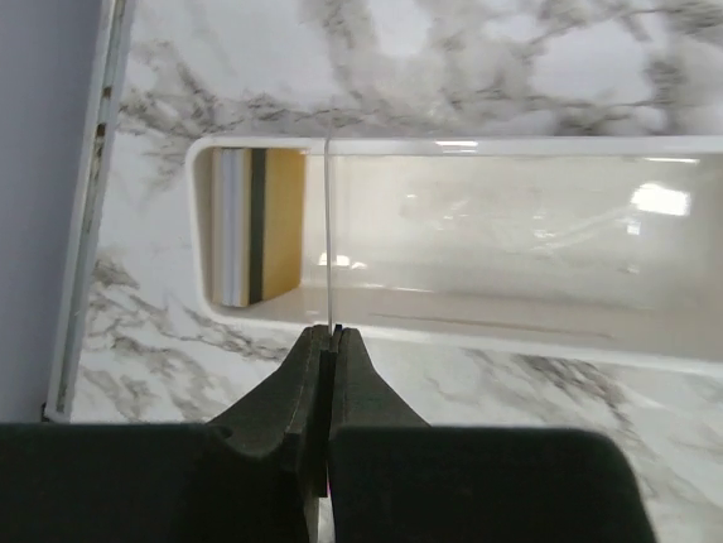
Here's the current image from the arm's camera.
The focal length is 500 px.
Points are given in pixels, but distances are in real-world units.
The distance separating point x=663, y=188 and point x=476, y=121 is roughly 9.9 cm.
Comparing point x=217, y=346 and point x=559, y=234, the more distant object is point x=217, y=346.
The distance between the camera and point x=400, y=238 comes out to 28.9 cm.
